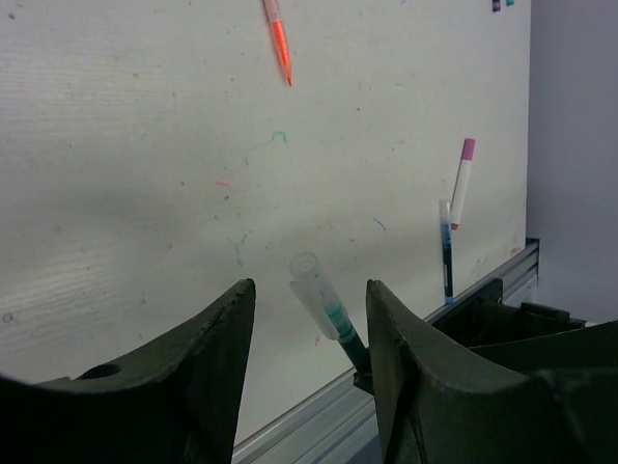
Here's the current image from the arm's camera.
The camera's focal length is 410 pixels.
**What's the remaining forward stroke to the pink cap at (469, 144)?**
34.6cm.

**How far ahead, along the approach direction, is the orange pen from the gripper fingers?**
21.6cm.

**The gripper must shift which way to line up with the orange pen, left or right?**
Left.

